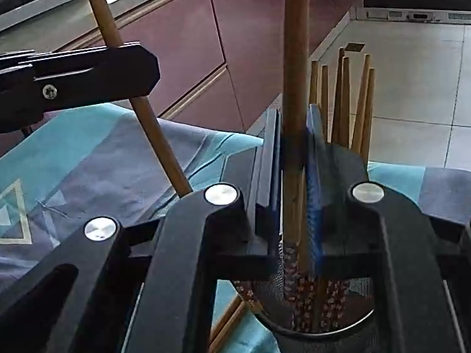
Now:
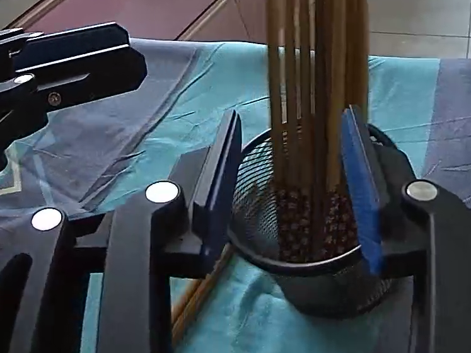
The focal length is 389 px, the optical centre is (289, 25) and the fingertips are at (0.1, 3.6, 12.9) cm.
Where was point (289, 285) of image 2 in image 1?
[287, 348]
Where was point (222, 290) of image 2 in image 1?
[230, 349]
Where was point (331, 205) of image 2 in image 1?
[333, 289]
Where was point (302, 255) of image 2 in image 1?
[304, 326]
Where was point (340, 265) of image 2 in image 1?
[337, 337]
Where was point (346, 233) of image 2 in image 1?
[341, 312]
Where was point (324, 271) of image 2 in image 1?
[321, 340]
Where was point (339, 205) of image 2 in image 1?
[339, 290]
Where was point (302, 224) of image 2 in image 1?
[306, 302]
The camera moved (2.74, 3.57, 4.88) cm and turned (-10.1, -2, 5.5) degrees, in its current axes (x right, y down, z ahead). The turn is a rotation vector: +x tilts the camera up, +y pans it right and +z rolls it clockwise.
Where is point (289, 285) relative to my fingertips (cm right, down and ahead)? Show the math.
Match in image 1: (287, 348)
Lens distortion: too large to triangulate
Depth ~ 16.0 cm
Right of the camera ~ 0.0 cm
Down from the camera ~ 12.8 cm
Offset = (right, down, depth) - fingertips = (0.0, 12.8, 16.0) - (0.1, 3.6, 12.9) = (-0.1, 9.2, 3.1) cm
Between the fingers? no
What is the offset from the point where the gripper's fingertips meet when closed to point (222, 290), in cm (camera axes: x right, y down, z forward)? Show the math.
Match in image 1: (230, 349)
Lens distortion: too large to triangulate
Depth ~ 20.5 cm
Right of the camera ~ -4.3 cm
Down from the camera ~ 17.0 cm
Offset = (right, down, depth) - fingertips = (-4.3, 17.0, 20.5) - (0.1, 3.6, 12.9) = (-4.4, 13.4, 7.6) cm
Between the fingers? no
